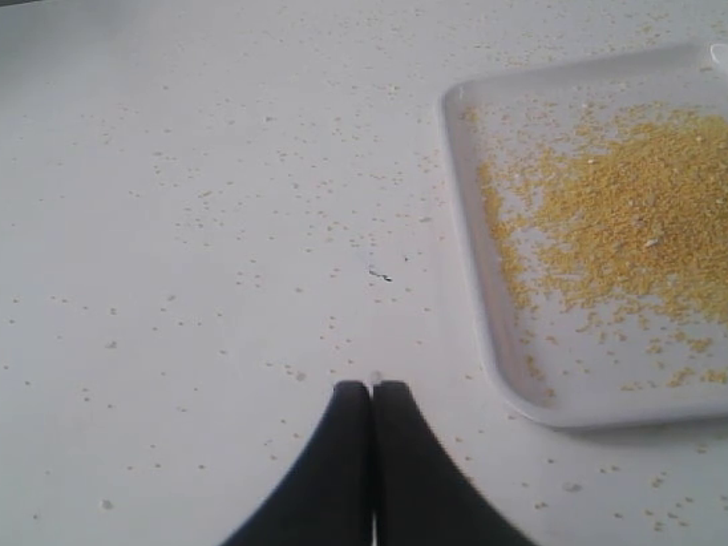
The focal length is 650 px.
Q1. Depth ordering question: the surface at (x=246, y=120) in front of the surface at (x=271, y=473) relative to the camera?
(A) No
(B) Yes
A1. A

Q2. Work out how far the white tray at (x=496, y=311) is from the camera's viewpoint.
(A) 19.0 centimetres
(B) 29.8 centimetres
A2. B

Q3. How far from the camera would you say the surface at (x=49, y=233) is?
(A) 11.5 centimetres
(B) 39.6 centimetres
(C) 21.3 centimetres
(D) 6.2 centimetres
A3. B

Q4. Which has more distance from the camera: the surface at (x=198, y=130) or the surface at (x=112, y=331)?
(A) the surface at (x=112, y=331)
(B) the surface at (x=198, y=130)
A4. B

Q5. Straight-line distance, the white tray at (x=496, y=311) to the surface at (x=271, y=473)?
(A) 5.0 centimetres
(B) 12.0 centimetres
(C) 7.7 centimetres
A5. B

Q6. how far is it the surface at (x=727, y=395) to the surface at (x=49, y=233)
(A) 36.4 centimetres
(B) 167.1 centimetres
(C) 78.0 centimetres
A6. A

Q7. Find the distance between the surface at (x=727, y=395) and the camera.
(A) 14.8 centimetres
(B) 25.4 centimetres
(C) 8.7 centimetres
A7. B

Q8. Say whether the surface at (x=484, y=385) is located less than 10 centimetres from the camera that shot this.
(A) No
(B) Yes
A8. A

